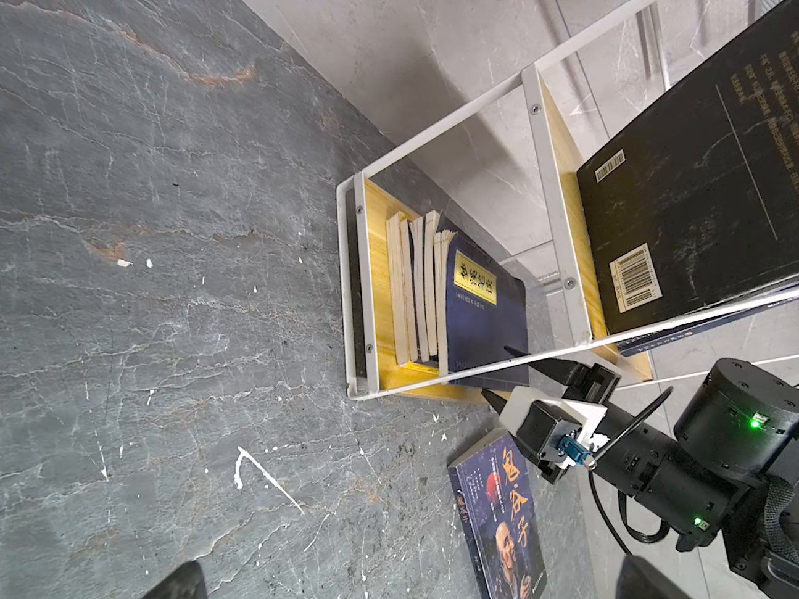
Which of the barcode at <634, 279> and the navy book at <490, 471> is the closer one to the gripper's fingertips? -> the barcode
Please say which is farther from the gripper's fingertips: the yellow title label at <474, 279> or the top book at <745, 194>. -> the yellow title label
